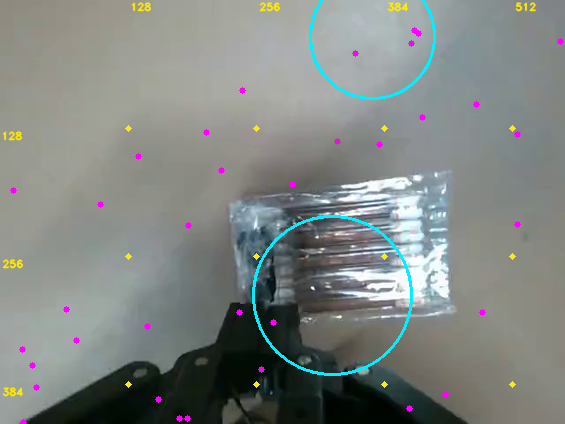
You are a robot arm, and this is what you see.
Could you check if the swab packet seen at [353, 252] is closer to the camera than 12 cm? No.
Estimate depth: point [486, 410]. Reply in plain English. Point [486, 410] sits 19.2 cm from the camera.
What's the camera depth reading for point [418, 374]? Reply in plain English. From the viewpoint of this photo, point [418, 374] is 18.7 cm away.
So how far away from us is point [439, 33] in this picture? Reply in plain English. The z-distance from the camera to point [439, 33] is 14.7 cm.
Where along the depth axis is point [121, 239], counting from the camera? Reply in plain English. The distance between the camera and point [121, 239] comes out to 16.8 cm.
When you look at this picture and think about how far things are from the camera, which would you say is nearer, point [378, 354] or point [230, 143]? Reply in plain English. In this photo, of point [378, 354] and point [230, 143], the one closer to the camera is point [230, 143].
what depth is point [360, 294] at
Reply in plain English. Seen from the camera, point [360, 294] lies at a depth of 17.3 cm.
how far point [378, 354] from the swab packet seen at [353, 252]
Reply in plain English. The swab packet seen at [353, 252] lies at a distance from point [378, 354] of about 6.2 cm.
